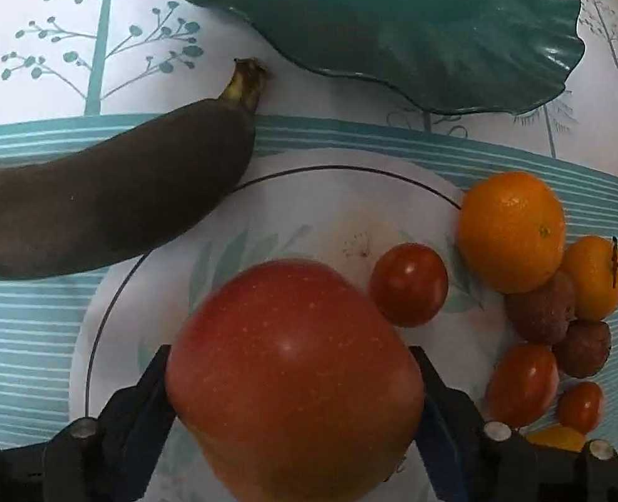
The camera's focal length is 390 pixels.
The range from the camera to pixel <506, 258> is 12.0 centimeters.
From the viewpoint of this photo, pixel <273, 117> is 12.8 centimeters away.
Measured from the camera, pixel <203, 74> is 12.2 centimeters away.
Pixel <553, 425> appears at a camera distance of 16.2 centimeters.
